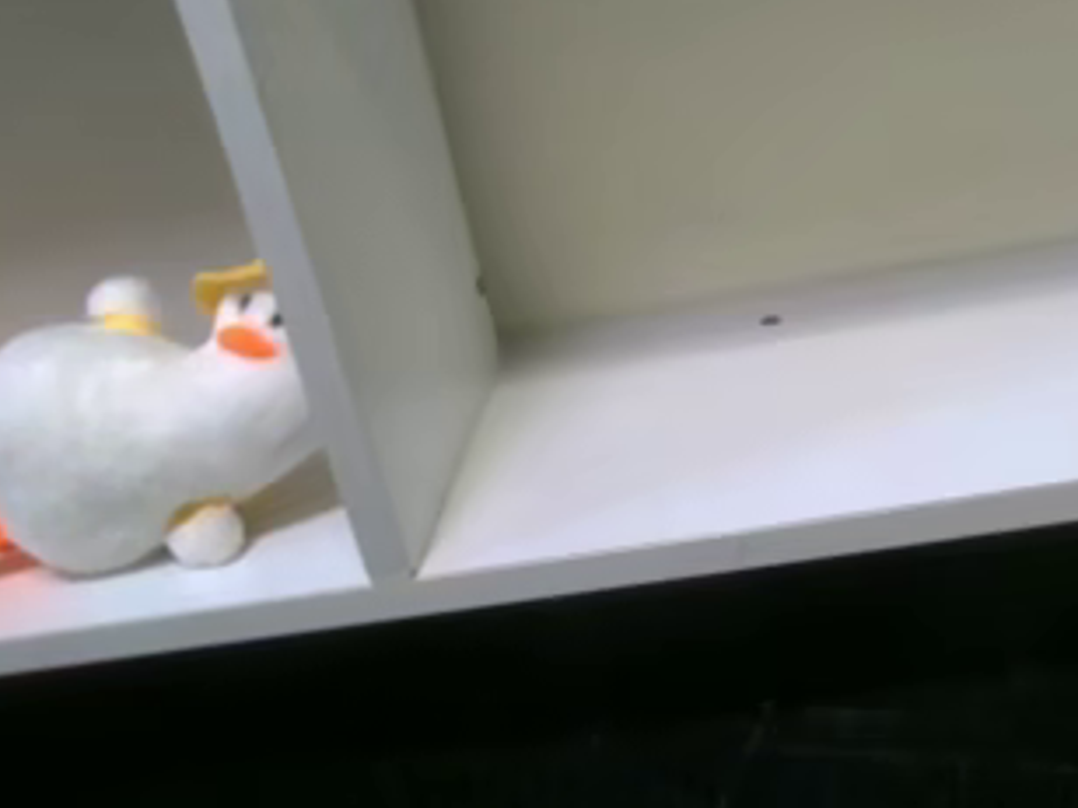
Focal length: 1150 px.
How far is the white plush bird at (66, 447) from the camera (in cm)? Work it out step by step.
Real span ~ 7.5 cm
Endpoints: (48, 325), (85, 571)
Apparent span = sqrt((85 - 48)**2 + (571 - 325)**2) = 249 px
Depth = focal length * real span / apparent span = 1150 * 7.5 / 249 = 34.6 cm
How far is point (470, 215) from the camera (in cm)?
46.6
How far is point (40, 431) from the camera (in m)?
0.33
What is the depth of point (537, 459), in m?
0.37
